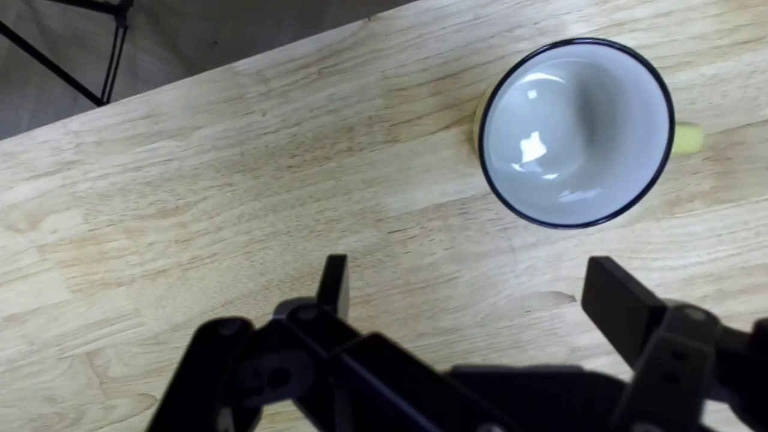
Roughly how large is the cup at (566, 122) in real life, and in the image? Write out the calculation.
True size ≈ 9.5 cm
Opposite edges: (515, 64), (637, 202)
Size in pixels = √((637 − 515)² + (202 − 64)²) = 184 px
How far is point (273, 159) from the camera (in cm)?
32.9
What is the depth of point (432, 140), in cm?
31.5
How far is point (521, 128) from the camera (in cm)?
30.1
